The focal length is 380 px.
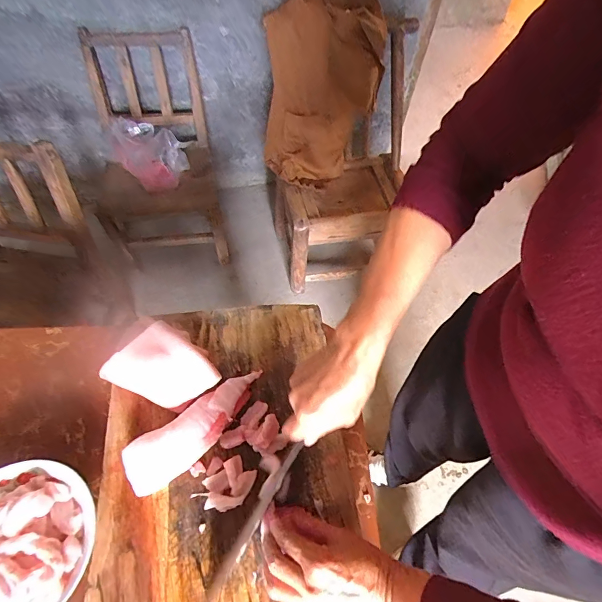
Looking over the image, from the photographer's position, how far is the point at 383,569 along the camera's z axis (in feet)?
1.078

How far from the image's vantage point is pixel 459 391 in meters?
0.415

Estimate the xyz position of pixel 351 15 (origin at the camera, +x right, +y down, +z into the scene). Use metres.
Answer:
(0.124, -0.706, 0.942)

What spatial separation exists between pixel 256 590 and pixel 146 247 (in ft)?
3.364

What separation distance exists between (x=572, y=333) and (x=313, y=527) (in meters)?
0.299

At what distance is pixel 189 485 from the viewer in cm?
41.7

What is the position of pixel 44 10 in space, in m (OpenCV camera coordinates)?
(-0.607, -0.686, 0.899)

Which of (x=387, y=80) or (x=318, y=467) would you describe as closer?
(x=318, y=467)

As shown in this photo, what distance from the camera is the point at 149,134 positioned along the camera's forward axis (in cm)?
101.0

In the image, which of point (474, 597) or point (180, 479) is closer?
point (474, 597)

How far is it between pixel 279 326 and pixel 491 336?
0.908 feet

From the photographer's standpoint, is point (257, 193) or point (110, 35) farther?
point (257, 193)

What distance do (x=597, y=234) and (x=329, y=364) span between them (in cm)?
22.4

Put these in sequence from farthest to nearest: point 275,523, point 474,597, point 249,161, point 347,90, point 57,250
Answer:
point 249,161 → point 347,90 → point 57,250 → point 275,523 → point 474,597

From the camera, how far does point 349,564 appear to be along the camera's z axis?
327mm

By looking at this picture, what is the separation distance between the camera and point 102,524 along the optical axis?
397 mm

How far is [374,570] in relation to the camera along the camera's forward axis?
327 mm

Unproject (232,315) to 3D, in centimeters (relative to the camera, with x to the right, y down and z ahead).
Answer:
(-9.6, 2.1, 53.0)

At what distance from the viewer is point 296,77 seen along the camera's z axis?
0.947 meters

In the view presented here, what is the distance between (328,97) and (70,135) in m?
0.832

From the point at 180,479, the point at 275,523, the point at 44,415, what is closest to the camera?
the point at 275,523

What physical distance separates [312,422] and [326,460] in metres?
0.119

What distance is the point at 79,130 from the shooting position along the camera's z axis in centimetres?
120.1
